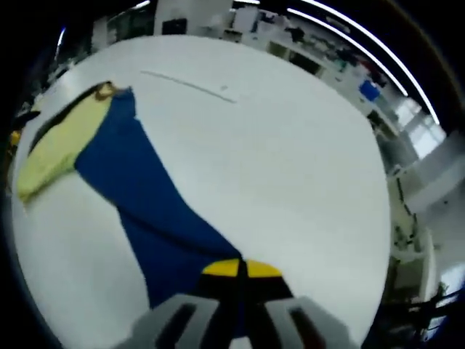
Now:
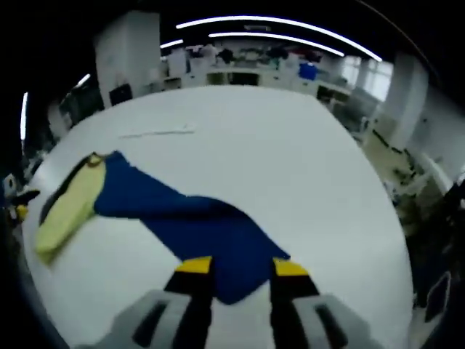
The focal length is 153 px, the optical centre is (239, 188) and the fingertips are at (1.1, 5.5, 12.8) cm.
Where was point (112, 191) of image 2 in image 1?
[101, 146]
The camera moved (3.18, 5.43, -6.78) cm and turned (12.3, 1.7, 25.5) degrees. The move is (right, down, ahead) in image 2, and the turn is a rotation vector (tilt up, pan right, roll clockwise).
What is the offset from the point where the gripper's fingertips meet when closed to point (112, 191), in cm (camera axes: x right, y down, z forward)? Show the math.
Same point in image 1: (101, 146)
Lens distortion: too large to triangulate
Depth by eye ≈ 20.9 cm
Right of the camera ≈ -23.3 cm
Down from the camera ≈ 0.5 cm
Offset = (right, down, depth) − fingertips = (-23.3, 0.5, 20.9) − (1.1, 5.5, 12.8) = (-24.4, -5.0, 8.1) cm
Between the fingers? no
